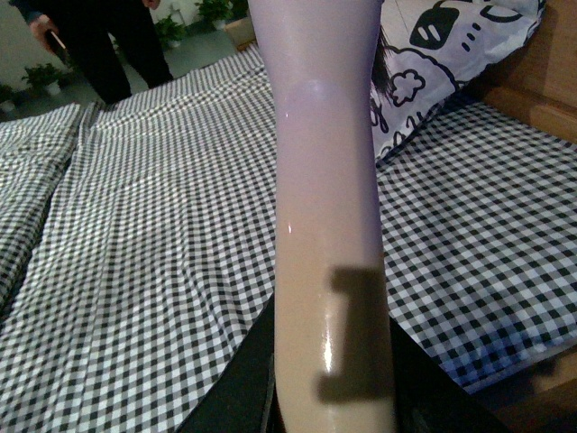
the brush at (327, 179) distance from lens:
0.080 m
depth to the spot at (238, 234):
0.652 m
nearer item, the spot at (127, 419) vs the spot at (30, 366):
the spot at (127, 419)
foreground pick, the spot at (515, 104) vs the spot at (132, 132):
the spot at (515, 104)
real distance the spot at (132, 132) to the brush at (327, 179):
1.248 m
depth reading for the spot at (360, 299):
0.071 m
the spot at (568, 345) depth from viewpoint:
0.417 m
